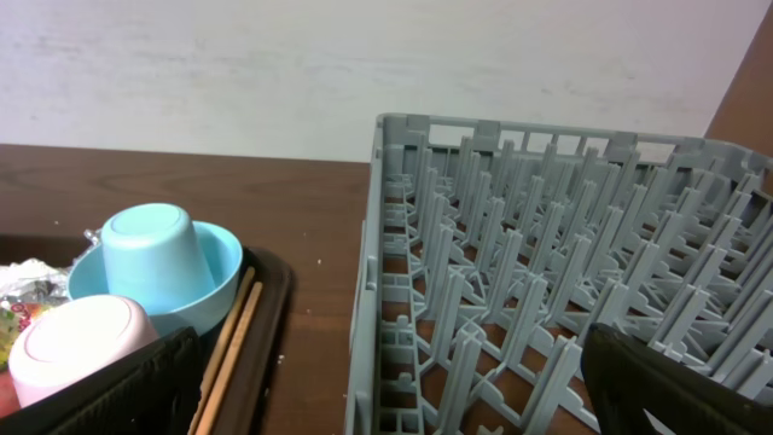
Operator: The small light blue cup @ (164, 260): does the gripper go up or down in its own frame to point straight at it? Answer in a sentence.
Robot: It's down.
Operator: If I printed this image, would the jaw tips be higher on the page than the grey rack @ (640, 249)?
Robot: No.
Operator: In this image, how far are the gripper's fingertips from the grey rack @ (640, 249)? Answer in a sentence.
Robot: I'd put it at 0.293 m.
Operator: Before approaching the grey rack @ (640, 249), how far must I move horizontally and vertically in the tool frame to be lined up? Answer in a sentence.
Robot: The gripper should go 0.201 m to the right and 0.080 m down.
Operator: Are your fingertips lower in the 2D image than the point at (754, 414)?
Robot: No.
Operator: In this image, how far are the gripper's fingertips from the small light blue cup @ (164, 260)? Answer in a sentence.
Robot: I'd put it at 0.222 m.
